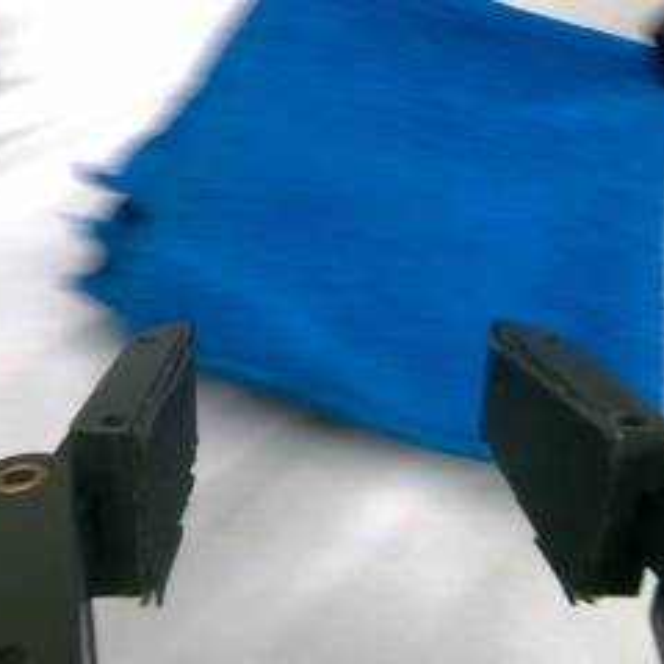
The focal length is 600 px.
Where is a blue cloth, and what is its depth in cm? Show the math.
Pixel: (397, 186)
Endpoints: (129, 162), (662, 263)
Span in pixels = √((662 - 129)² + (263 - 162)²) = 542 px
Real span ≈ 15.8 cm
Depth = focal length × real span / span in pixels = 600 × 15.8 / 542 = 17.5 cm
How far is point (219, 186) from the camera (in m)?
0.171
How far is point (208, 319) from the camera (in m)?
0.147
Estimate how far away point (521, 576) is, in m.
0.142
